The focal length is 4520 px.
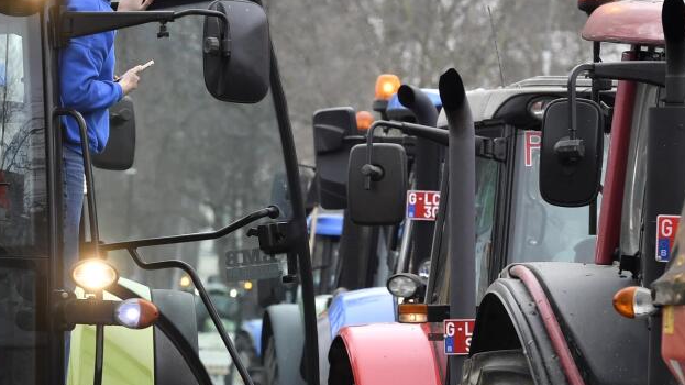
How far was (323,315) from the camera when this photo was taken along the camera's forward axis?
963 inches

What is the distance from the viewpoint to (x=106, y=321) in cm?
1234

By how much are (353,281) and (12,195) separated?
39.6ft

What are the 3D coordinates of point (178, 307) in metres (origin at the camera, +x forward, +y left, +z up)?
(15.63, 0.57, -0.40)

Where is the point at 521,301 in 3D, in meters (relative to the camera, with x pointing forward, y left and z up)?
(11.67, -0.46, -0.28)

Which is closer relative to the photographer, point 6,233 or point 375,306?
point 6,233

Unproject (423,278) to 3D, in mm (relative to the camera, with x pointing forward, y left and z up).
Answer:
(16934, -304, -323)

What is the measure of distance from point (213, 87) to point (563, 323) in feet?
3.81

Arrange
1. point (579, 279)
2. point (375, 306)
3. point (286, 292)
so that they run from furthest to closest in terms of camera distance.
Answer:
point (286, 292) > point (375, 306) > point (579, 279)

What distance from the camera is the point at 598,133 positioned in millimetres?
12139

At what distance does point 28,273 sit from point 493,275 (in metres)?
4.34

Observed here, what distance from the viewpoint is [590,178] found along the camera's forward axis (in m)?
12.2

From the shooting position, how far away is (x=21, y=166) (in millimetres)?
12301

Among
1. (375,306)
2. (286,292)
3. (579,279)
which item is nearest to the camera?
(579,279)

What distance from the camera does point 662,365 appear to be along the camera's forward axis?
10137 mm

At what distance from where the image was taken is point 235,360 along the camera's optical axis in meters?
13.0

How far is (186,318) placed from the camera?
15.6 meters

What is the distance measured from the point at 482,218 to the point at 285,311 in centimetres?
558

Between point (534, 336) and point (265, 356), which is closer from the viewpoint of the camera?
point (534, 336)

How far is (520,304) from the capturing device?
38.2 feet

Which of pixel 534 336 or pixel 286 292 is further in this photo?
pixel 286 292

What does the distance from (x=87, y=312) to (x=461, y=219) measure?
249cm

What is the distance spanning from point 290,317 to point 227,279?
631 cm
